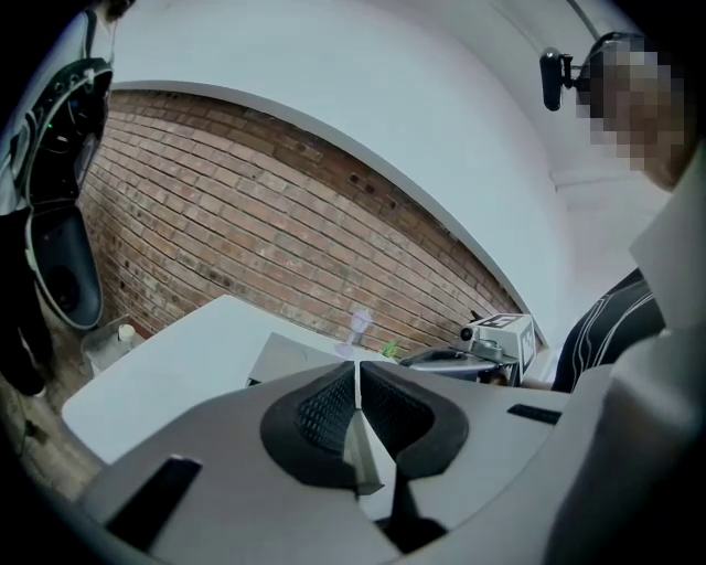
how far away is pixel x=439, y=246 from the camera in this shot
29.3 in

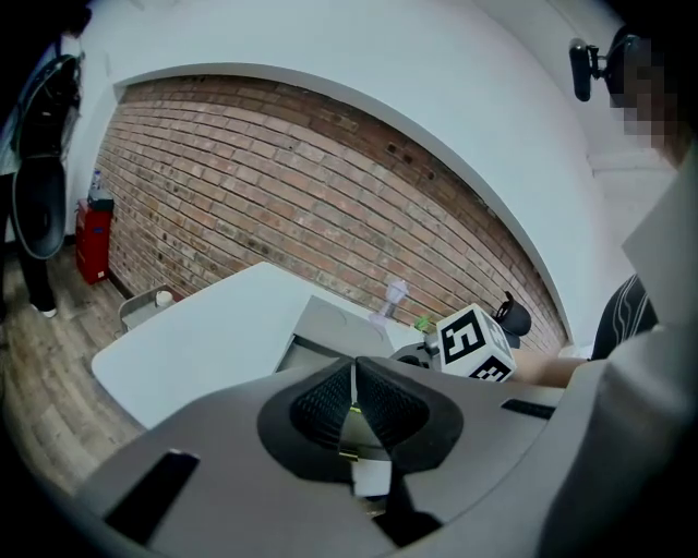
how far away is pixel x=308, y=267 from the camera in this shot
24.9 in

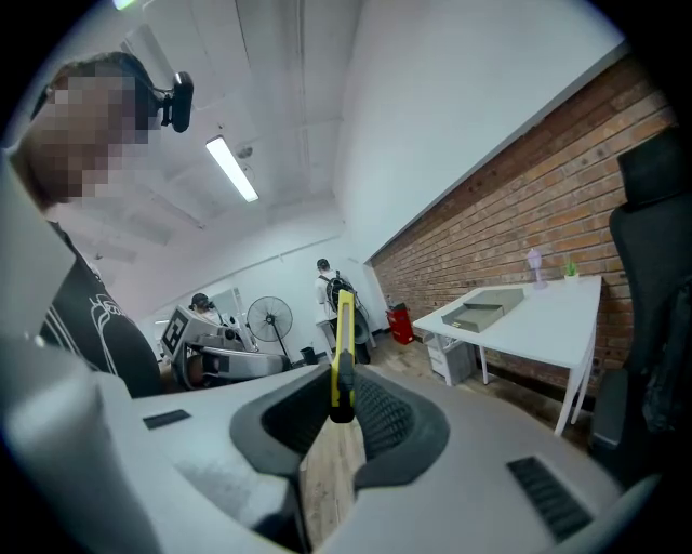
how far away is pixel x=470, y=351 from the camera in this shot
42.3 in

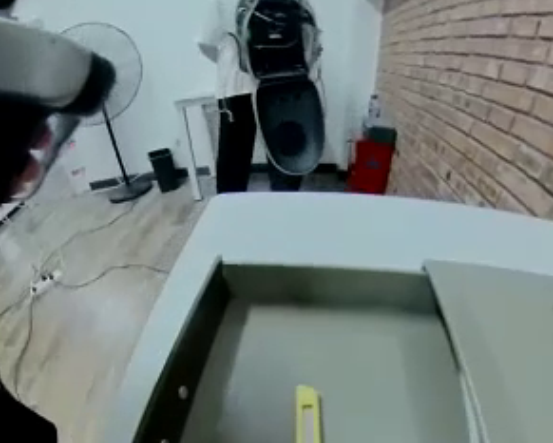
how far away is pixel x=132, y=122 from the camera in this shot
94.5 in

